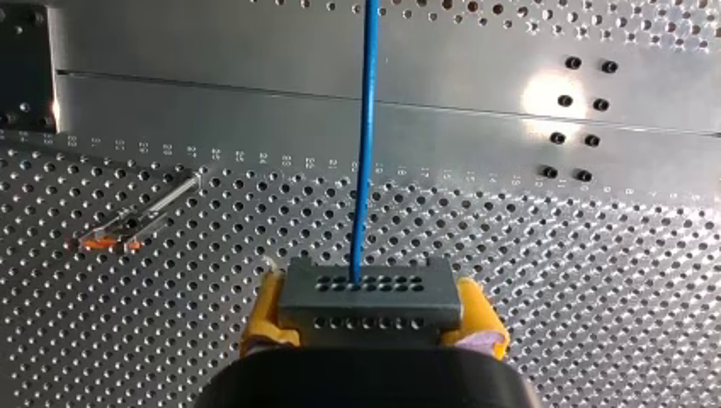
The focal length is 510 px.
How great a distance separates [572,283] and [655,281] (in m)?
0.077

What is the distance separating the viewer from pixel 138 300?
18.71 inches

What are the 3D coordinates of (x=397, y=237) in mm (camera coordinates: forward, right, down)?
(460, 31, 17)

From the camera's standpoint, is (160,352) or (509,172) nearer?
(509,172)

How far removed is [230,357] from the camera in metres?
0.495

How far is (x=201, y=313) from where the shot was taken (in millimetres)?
480

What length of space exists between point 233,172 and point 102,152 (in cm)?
11.0

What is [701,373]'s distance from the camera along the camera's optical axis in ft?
1.659

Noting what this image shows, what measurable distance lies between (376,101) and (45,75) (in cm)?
26.7

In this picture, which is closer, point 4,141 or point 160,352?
point 4,141

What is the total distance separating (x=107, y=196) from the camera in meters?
0.446

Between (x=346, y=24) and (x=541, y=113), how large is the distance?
0.579 ft

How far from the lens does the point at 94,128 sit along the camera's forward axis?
428 millimetres

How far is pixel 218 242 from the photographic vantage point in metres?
0.459

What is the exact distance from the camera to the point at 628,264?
1.543ft

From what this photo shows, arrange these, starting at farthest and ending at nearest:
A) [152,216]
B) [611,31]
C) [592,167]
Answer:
[592,167] → [611,31] → [152,216]

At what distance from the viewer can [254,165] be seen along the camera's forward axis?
0.439 meters

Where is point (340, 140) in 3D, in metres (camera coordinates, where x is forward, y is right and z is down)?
(0.434, -0.018, -0.066)

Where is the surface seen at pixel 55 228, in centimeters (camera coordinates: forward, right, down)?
(45.3, -27.1, 0.9)

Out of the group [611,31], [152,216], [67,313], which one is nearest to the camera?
[152,216]

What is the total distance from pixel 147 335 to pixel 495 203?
346 mm

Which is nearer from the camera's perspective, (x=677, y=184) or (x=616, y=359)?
(x=677, y=184)

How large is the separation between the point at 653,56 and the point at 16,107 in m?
0.520
